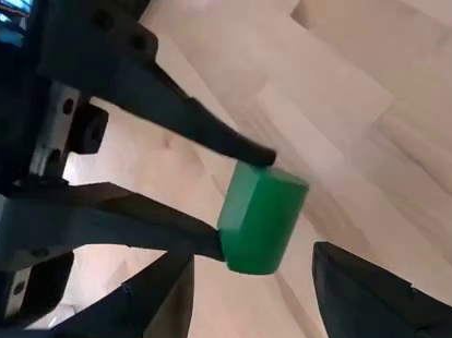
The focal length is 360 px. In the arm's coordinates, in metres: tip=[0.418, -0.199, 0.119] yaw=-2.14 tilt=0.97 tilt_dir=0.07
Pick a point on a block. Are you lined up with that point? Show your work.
Block: pixel (261, 218)
Going straight down, the gripper lands at: (271, 265)
Error right in the image ≈ 0.002 m
Error up in the image ≈ 0.013 m
Image right, in the arm's axes = (cos(yaw), sin(yaw)) = (cos(-2.14), sin(-2.14)) = (-0.539, -0.842)
Image up, in the arm's axes = (-sin(yaw), cos(yaw)) = (0.842, -0.539)
Move = error right · image right + error up · image up = 0.002 · (-0.539, -0.842) + 0.013 · (0.842, -0.539) = (0.010, -0.009) m
Goal = tip + move = (0.418, -0.199) + (0.010, -0.009) = (0.428, -0.208) m
Distance to move = √(0.010² + (-0.009)²) = 0.013 m
Lined up (within 0.02 m)? 0.013 < 0.02, so yes
